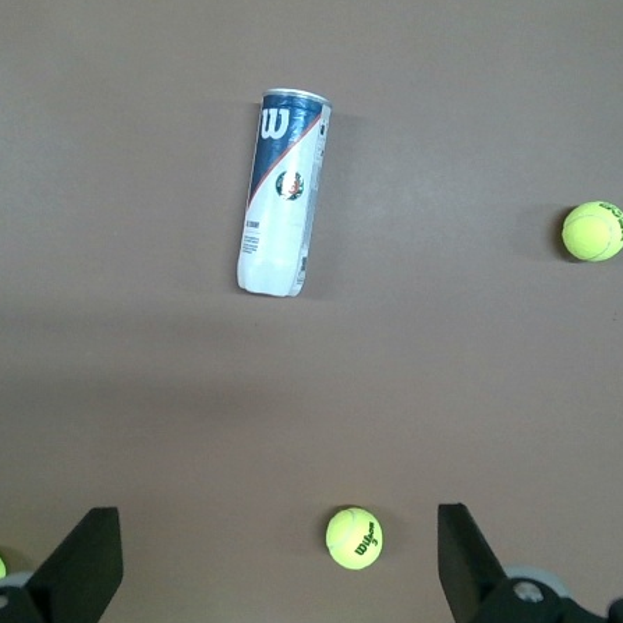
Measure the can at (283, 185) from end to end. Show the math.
Real span ≈ 20.9 cm
Edge pixels: (267, 295), (298, 91)
Apparent span = √((298 - 267)² + (295 - 91)²) = 206 px
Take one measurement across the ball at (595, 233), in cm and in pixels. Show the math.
Real span ≈ 6.4 cm
Edge pixels: (595, 202), (595, 261)
Apparent span = 261 - 202 = 59 px
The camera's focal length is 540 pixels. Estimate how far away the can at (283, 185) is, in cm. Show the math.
Distance from the camera = focal length · real span / apparent span = 540 · 20.9 / 206 = 54.8 cm
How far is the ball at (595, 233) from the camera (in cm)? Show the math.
Distance from the camera = focal length · real span / apparent span = 540 · 6.4 / 59 = 58.6 cm
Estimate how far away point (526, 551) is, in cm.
69.0
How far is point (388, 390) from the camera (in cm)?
65.5
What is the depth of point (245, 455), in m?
0.663
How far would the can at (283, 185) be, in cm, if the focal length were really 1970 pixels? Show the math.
Distance from the camera = focal length · real span / apparent span = 1970 · 20.9 / 206 = 199.9 cm
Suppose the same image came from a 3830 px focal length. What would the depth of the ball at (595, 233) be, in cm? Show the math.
Distance from the camera = focal length · real span / apparent span = 3830 · 6.4 / 59 = 415.5 cm
